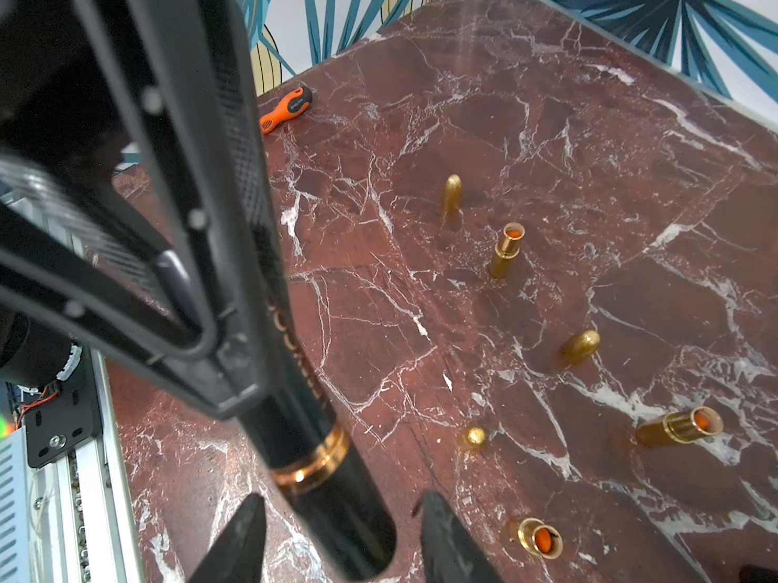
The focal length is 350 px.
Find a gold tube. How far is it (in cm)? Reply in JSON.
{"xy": [681, 428], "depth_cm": 22.8}
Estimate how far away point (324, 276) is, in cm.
37.9
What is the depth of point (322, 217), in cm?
41.2
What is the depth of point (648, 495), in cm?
25.5
